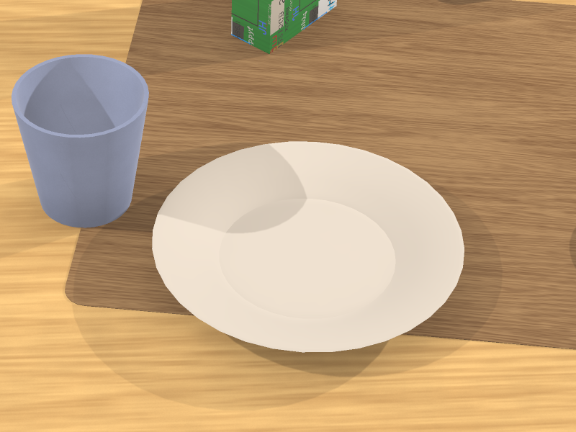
Question: Give me the width of the cup seen at (82,163), please.
Answer: 0.080 m

Question: What's the overall length of the cup seen at (82,163)?
Answer: 0.115 m

